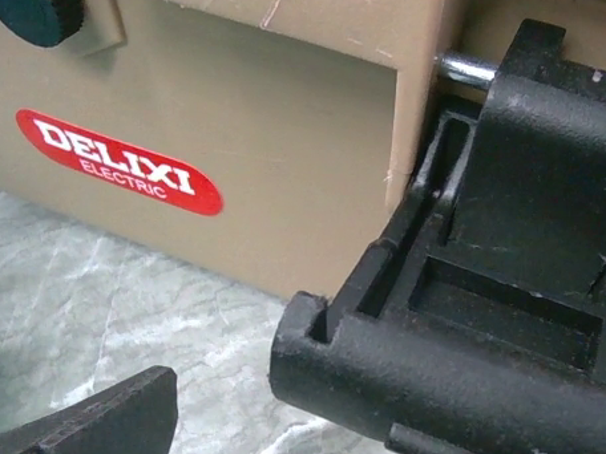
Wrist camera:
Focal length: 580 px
Q: lateral offset of the tan case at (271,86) from the end effector's fingertips. (Unit: m) Leave out the unit. Use signs: + is right.
A: -0.016
Q: Along the approach vector, what's the offset from the TCP to the tan case? (Unit: m) Leave out the unit.
A: 0.042
